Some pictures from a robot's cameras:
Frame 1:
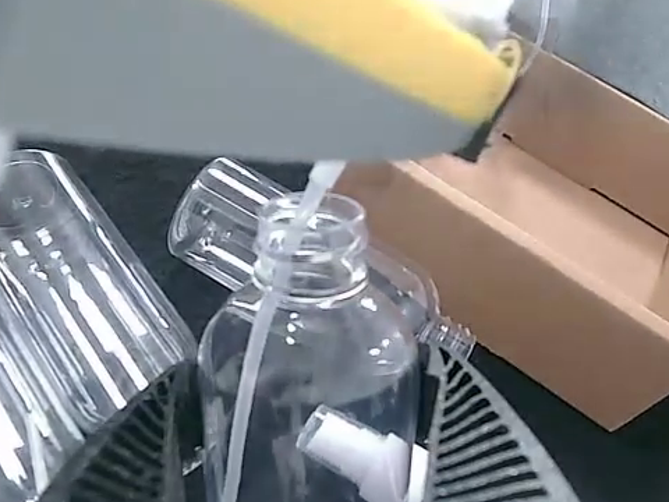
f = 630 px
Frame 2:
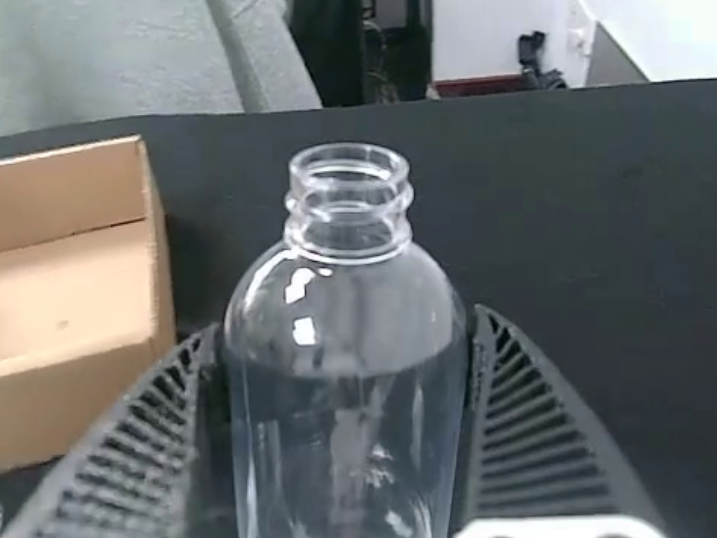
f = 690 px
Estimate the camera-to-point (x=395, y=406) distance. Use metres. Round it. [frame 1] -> 0.12 m.
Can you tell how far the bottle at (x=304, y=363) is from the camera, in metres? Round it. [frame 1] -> 0.12 m.
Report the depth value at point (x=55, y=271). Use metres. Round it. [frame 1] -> 0.20 m.
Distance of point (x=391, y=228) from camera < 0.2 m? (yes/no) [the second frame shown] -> Yes.
